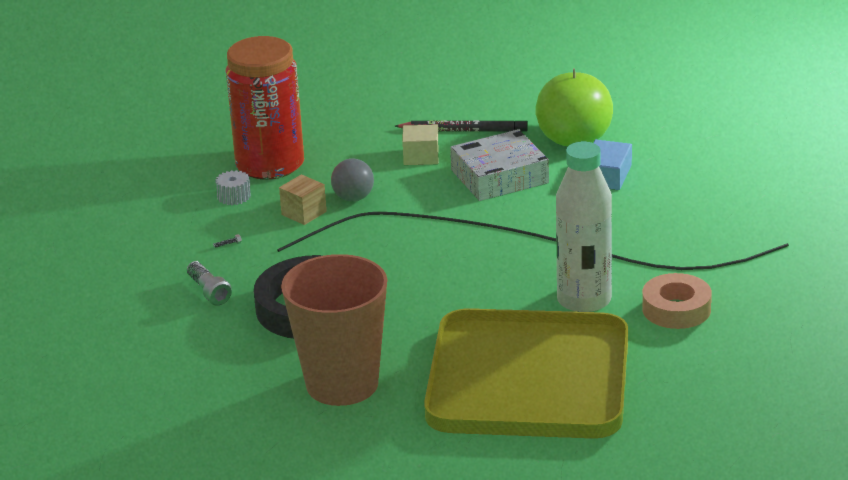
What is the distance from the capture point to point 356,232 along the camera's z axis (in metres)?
2.089

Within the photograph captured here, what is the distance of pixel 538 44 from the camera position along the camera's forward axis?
241.1 centimetres

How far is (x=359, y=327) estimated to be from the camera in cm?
180.1

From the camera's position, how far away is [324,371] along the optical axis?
1.828 meters

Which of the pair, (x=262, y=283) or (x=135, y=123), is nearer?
(x=262, y=283)

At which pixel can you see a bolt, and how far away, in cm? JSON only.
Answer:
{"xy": [210, 284], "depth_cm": 198.0}

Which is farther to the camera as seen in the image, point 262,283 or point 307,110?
point 307,110

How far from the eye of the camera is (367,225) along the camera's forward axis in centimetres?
209.9

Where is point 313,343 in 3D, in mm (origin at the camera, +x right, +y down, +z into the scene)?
(-93, 87, 1811)

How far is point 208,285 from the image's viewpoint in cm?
198.1

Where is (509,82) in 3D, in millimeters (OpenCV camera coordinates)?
(93, -171, 2338)

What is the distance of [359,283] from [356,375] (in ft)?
0.273

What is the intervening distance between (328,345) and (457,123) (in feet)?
1.633

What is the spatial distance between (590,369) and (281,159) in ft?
1.492

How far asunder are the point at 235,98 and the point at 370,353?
415 millimetres

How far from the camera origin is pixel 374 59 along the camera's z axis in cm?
239.8

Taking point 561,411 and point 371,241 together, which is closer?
point 561,411

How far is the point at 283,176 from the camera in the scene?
2.183 metres
